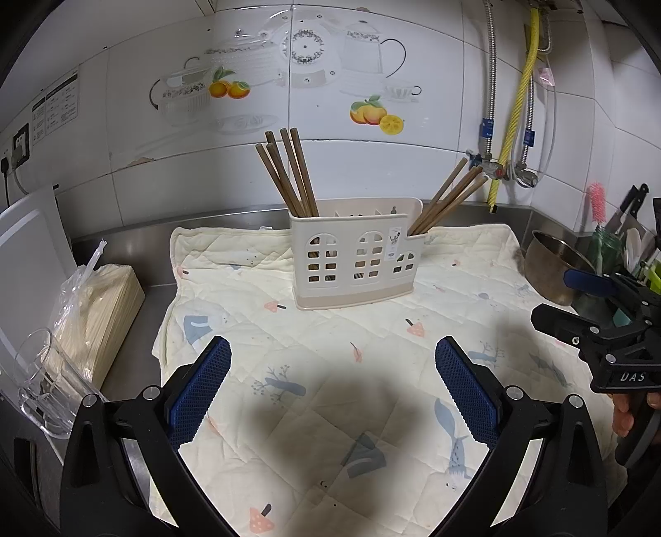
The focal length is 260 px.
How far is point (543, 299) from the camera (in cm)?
38.0
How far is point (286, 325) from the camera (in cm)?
33.5
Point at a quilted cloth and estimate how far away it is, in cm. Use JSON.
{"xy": [334, 427], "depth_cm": 21.5}
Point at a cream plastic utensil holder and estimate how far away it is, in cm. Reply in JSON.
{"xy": [354, 254], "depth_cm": 32.9}
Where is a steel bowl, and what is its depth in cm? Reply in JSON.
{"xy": [549, 256], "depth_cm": 35.4}
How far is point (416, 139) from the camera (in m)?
0.406
